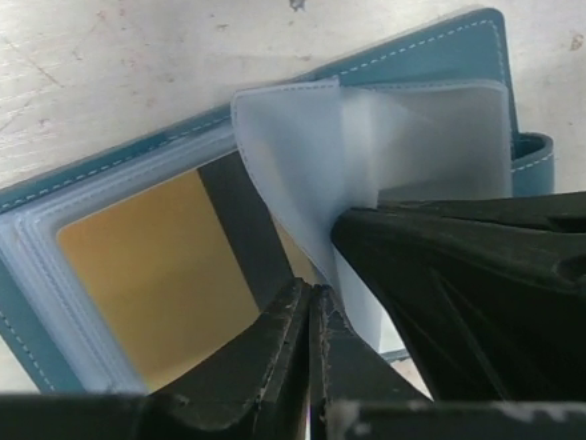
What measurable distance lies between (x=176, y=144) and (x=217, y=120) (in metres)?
0.01

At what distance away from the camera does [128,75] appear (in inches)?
5.57

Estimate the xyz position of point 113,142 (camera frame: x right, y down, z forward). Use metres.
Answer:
(-0.044, -0.019, 0.146)

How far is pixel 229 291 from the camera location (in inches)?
6.77

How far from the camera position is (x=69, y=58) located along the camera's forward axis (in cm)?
13.6

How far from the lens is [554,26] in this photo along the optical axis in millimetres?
173

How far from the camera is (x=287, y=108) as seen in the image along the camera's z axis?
0.15 meters

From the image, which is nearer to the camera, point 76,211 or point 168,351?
point 76,211

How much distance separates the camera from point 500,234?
4.91 inches

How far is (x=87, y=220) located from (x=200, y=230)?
0.096 feet

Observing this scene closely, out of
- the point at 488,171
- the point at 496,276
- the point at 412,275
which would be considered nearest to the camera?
the point at 496,276

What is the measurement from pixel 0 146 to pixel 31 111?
0.036 feet

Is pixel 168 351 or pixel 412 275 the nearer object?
pixel 412 275

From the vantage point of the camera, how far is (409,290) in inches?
5.80

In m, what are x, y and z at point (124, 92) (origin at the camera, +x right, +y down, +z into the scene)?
(-0.041, -0.031, 0.143)

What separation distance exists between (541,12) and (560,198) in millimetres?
68

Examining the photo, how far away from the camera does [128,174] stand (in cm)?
14.8

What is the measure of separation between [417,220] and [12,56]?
102mm

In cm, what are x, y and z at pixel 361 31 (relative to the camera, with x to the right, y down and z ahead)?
(1.9, -5.1, 15.5)

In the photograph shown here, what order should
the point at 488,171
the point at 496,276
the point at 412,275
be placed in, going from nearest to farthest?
the point at 496,276
the point at 412,275
the point at 488,171

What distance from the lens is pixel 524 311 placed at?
0.397 feet

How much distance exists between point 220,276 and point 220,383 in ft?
0.29

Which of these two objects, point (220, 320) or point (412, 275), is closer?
point (412, 275)
